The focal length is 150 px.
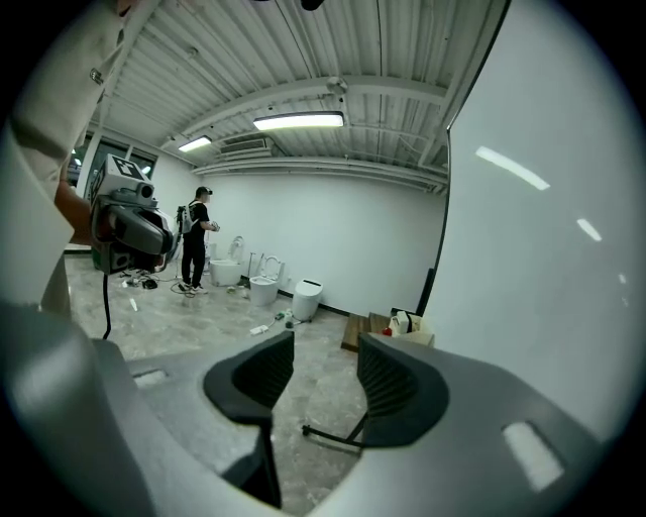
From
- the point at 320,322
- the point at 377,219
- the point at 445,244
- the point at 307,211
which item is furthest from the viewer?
the point at 307,211

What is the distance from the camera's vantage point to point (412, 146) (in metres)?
1.778

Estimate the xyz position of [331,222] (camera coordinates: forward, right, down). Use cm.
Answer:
(271.4, 14.0, -67.7)

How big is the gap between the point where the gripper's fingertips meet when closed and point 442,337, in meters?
0.380

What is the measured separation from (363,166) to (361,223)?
0.954m

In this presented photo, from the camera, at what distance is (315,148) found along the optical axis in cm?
247.5

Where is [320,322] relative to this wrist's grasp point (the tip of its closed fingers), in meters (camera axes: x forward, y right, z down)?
(2.163, -0.045, 0.922)

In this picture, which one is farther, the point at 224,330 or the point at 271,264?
the point at 271,264

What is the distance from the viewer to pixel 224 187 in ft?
11.187

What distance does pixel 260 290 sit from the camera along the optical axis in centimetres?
225.7

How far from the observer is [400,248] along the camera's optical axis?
95.74 inches

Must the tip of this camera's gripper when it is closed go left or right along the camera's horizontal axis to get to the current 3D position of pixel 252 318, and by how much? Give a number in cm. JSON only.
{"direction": "left", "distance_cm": 95.5}

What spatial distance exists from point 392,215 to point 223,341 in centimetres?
296.7

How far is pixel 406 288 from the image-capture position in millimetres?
2415

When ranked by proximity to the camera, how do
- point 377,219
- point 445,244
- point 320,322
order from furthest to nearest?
point 377,219
point 320,322
point 445,244

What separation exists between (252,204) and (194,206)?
1.468 meters

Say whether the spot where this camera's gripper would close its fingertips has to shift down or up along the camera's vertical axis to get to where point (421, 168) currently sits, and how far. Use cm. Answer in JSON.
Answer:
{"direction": "up", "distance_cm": 146.3}

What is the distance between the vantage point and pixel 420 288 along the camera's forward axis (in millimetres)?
2349

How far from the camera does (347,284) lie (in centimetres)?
267.2

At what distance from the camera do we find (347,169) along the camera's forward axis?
2.306m

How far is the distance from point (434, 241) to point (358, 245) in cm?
133.4

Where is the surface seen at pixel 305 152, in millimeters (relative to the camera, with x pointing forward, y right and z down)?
(2651, -367, -2123)

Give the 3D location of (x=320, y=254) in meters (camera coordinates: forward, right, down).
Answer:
(2.781, -0.062, -0.091)

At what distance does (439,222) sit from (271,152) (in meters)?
3.304

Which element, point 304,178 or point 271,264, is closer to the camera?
point 271,264

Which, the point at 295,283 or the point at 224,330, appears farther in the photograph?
the point at 295,283

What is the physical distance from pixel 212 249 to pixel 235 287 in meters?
1.350
